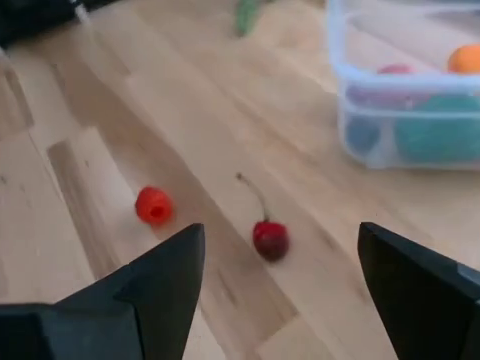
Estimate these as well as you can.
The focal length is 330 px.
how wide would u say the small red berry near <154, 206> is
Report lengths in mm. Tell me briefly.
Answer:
Width-wise, the small red berry near <154, 206> comes in at 24 mm.
